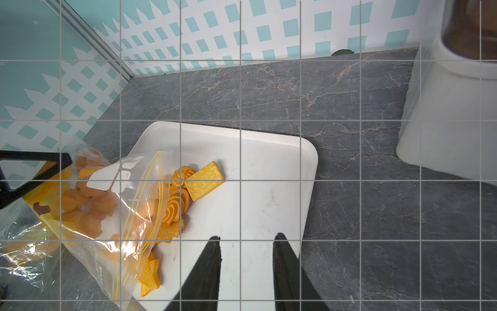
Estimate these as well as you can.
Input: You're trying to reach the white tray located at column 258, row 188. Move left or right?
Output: Right.
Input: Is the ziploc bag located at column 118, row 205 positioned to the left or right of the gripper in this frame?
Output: Left.
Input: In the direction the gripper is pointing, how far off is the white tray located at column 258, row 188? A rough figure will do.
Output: 138 millimetres.
